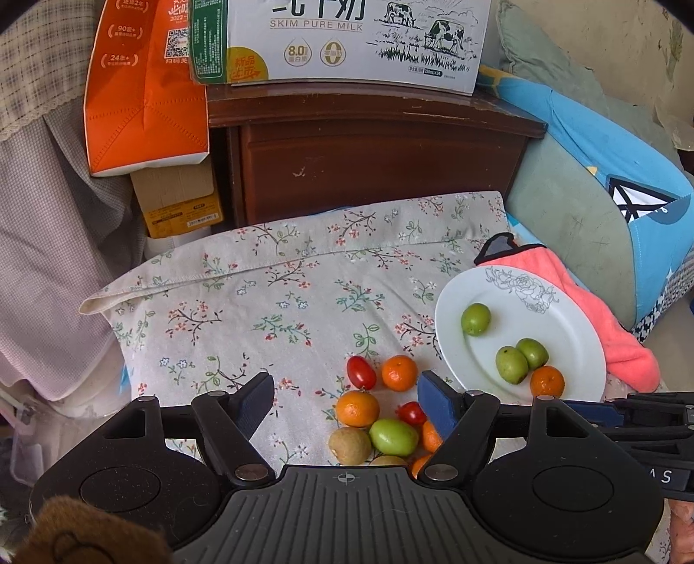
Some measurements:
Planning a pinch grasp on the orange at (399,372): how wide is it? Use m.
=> approx. 0.03 meters
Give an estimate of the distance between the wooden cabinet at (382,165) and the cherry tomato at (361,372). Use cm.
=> approx. 26 centimeters
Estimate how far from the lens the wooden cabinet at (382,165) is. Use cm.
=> approx. 37 centimeters
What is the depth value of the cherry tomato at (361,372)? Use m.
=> approx. 0.25 meters
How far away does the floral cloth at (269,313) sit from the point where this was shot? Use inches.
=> approx. 12 inches
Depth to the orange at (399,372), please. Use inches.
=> approx. 10 inches
